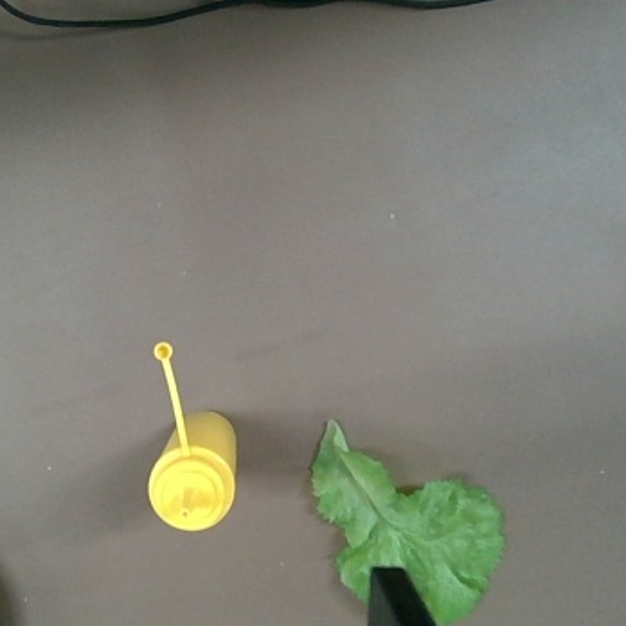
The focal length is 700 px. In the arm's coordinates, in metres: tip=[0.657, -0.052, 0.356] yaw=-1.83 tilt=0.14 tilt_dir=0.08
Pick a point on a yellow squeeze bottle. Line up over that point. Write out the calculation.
Yellow squeeze bottle: at (195, 473)
Where the gripper would land: (219, 421)
Error right in the image ~ -0.009 m
Error up in the image ~ -0.015 m
Image right, in the arm's axes = (cos(yaw), sin(yaw)) = (cos(-1.83), sin(-1.83)) = (-0.256, -0.967)
Image up, in the arm's axes = (-sin(yaw), cos(yaw)) = (0.967, -0.256)
Move = error right * image right + error up * image up = -0.009 * (-0.256, -0.967) + (-0.015) * (0.967, -0.256) = (-0.012, 0.013) m
Goal = tip + move = (0.657, -0.052) + (-0.012, 0.013) = (0.645, -0.039) m
Distance to move = sqrt((-0.012)**2 + 0.013**2) = 0.018 m
Lined up already (within 0.02 m)? 0.018 < 0.02, so yes
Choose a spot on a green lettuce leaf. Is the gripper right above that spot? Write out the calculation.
Green lettuce leaf: at (438, 531)
Where the gripper would land: (219, 421)
Error right in the image ~ 0.156 m
Error up in the image ~ -0.086 m
Image right, in the arm's axes = (cos(yaw), sin(yaw)) = (cos(-1.83), sin(-1.83)) = (-0.256, -0.967)
Image up, in the arm's axes = (-sin(yaw), cos(yaw)) = (0.967, -0.256)
Move = error right * image right + error up * image up = 0.156 * (-0.256, -0.967) + (-0.086) * (0.967, -0.256) = (-0.123, -0.129) m
Goal = tip + move = (0.657, -0.052) + (-0.123, -0.129) = (0.534, -0.181) m
Distance to move = sqrt((-0.123)**2 + (-0.129)**2) = 0.178 m
Lined up (within 0.02 m)? 0.178 >= 0.02, so no
